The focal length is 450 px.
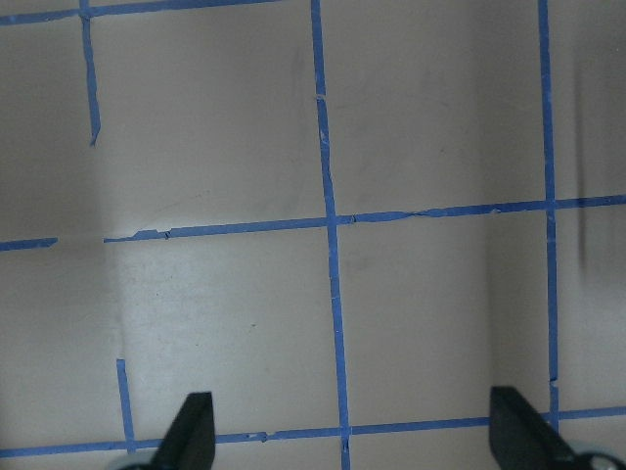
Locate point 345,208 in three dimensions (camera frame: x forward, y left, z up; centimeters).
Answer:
(49.3, -3.3, 2.9)

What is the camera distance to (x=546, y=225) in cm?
49.2

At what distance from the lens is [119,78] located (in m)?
0.48

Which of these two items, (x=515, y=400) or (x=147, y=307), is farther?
(x=147, y=307)

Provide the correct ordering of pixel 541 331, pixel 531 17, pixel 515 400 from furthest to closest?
pixel 541 331 > pixel 531 17 > pixel 515 400

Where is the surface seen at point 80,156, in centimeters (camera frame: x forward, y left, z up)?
(49.0, 25.3, 8.5)

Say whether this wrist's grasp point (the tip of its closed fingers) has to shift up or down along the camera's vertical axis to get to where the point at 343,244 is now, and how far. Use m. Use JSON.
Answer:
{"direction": "up", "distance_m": 0.048}

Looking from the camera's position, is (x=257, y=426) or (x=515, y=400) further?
(x=257, y=426)

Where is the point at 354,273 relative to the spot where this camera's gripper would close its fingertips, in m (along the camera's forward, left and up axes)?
(0.339, -0.032, 0.015)

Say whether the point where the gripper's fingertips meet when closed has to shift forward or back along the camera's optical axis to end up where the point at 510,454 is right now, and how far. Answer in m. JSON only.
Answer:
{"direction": "back", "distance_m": 0.030}

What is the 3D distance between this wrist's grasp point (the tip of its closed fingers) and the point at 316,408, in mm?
379

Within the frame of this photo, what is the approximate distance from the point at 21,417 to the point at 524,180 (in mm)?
623

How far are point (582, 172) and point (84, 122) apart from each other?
0.54 meters

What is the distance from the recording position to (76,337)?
20.01 inches

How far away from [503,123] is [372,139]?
14.0cm

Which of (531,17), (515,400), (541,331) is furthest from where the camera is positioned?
(541,331)

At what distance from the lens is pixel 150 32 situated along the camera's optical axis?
1.567 feet

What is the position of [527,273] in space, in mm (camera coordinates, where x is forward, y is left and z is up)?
(498, -232, -42)

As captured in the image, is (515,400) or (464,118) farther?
(464,118)

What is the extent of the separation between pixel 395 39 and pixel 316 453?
46.3cm

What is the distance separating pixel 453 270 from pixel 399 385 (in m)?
0.14

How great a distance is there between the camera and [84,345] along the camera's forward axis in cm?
50.9

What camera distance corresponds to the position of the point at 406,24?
47.4 centimetres

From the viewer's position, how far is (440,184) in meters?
0.49

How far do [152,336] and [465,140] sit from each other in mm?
403

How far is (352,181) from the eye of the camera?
49.0cm

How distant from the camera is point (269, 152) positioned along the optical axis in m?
0.49
